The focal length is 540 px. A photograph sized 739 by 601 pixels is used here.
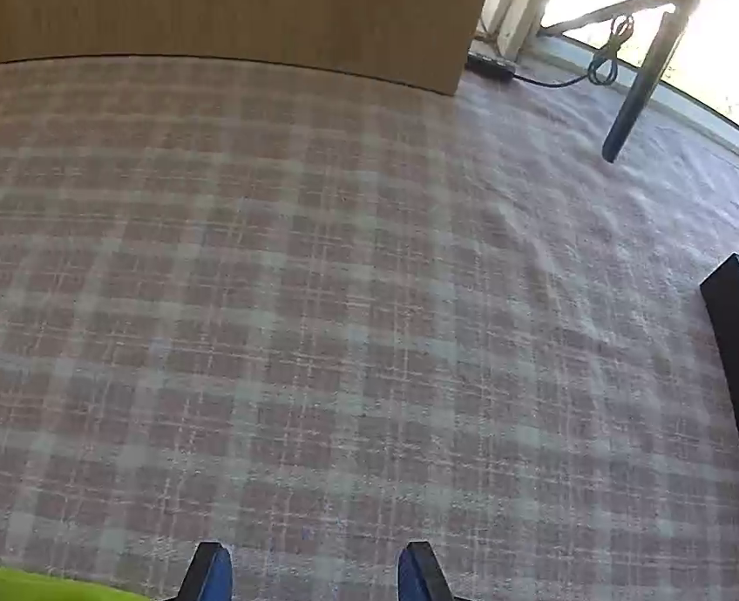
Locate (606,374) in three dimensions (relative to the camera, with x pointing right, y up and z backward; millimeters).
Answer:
(143, -39, -300)

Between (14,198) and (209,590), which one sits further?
(14,198)

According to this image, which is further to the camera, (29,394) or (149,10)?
(149,10)

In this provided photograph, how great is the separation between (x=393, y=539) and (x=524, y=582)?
0.225 ft

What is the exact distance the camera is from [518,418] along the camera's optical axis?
268mm

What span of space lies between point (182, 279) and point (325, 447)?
117mm

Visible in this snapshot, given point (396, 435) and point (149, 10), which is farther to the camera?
point (149, 10)

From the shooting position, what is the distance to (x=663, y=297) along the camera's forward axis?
354 mm

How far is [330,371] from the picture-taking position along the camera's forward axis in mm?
258

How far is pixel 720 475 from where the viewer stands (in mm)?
281

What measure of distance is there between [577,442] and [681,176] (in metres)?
0.344

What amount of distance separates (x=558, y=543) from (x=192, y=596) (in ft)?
0.678

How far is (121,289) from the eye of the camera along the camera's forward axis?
0.854 feet

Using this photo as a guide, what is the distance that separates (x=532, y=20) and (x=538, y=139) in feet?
0.571

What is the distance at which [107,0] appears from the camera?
0.342 m

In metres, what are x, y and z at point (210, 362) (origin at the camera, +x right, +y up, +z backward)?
(-0.076, -0.028, -0.247)

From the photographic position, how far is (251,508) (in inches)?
8.33

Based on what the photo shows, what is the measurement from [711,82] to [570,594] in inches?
27.78

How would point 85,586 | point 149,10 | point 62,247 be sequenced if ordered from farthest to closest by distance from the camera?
1. point 149,10
2. point 62,247
3. point 85,586

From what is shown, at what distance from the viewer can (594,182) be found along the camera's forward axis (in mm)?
408

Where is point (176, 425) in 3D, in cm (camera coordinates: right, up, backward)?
(-8.7, -5.4, -22.5)

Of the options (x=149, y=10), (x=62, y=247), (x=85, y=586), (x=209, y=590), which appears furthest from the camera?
(x=149, y=10)

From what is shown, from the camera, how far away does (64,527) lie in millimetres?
186
